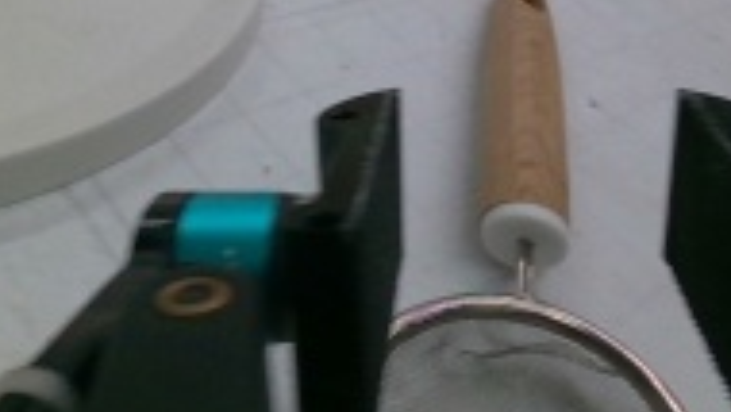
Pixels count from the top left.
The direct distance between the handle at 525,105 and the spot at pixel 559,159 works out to 0.7 inches.
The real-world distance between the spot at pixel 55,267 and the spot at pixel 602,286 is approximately 4.6 inches.
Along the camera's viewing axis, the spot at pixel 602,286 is 7.7 inches out.
